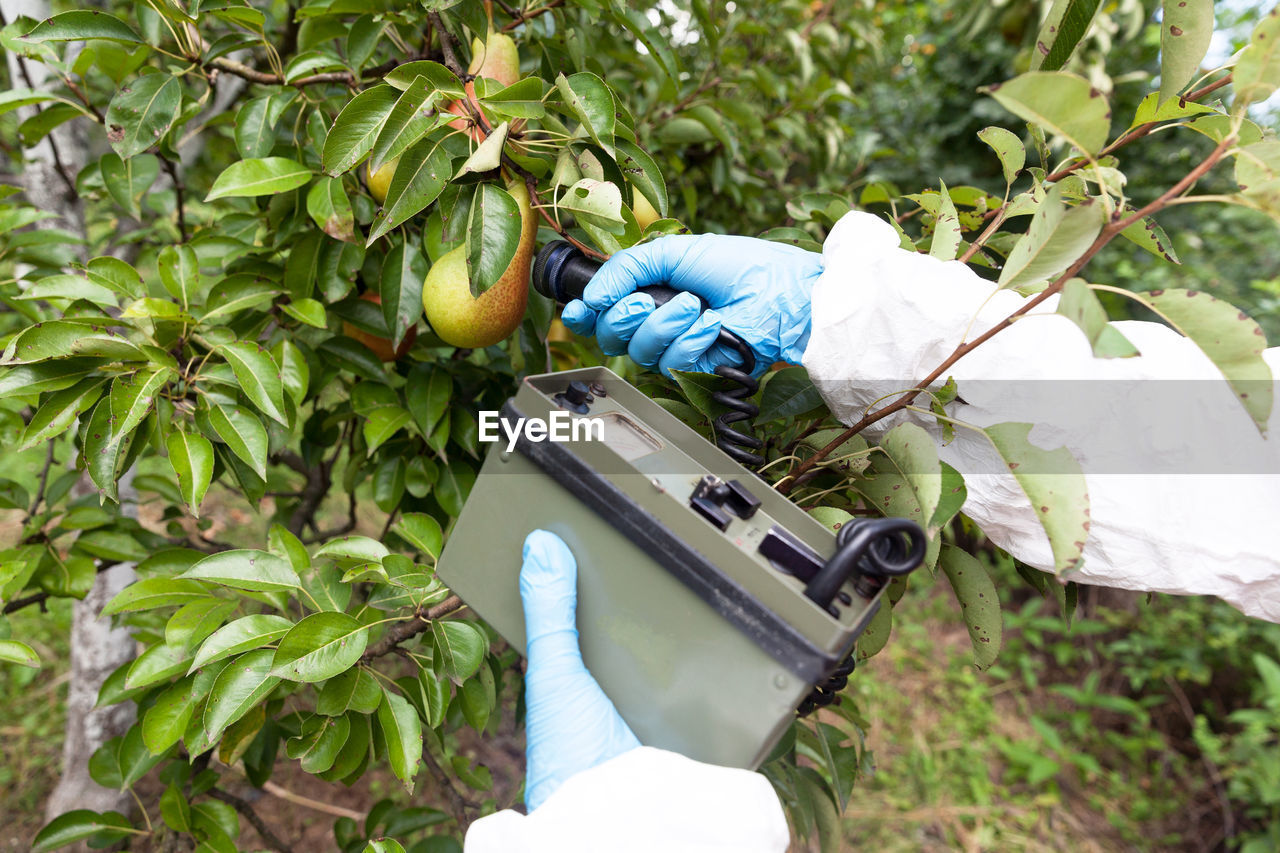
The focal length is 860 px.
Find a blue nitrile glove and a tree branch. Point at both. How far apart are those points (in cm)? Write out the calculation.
Blue nitrile glove: pixel (561, 676), depth ≈ 40.5 cm
Tree branch: pixel (1020, 311), depth ≈ 39.9 cm
Gap in the image plane ≈ 27.5 cm
Depth gap = 40.5 - 39.9 = 0.6 cm
Total distance = √(gap in the image plane² + depth gap²) = √(27.5² + 0.6²) = 27.5 cm
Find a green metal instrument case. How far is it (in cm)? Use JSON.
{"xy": [657, 568], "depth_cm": 37.6}
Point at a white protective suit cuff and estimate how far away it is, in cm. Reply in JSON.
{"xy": [643, 811], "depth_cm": 38.7}
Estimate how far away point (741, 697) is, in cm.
35.8
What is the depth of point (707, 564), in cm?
35.7
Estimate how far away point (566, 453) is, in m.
0.39
